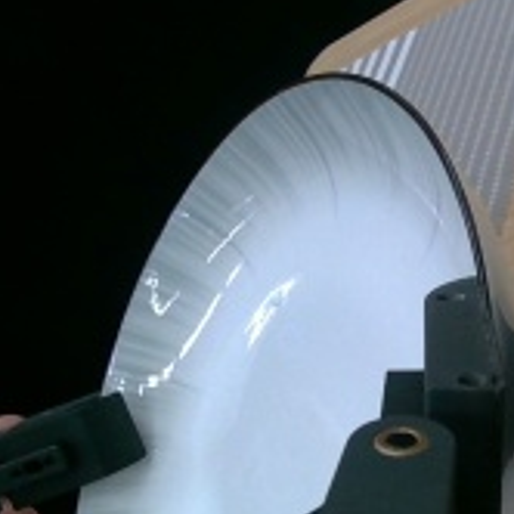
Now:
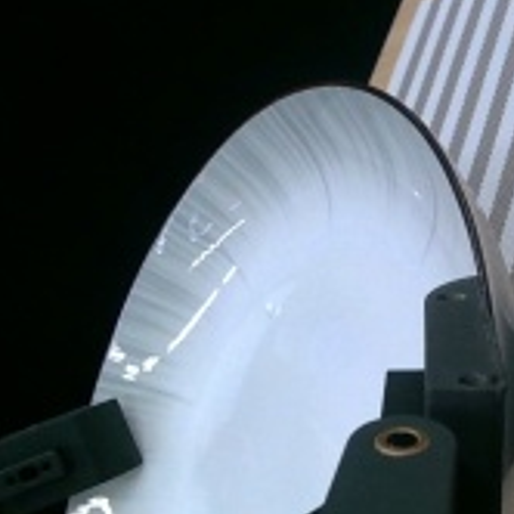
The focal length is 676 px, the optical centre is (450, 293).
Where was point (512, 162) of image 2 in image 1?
hidden
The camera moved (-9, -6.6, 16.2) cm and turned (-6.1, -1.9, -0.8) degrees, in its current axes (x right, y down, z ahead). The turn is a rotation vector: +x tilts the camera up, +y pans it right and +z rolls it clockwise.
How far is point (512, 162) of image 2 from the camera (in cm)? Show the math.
Match in image 1: hidden, so can't triangulate
Depth ≈ 31.3 cm
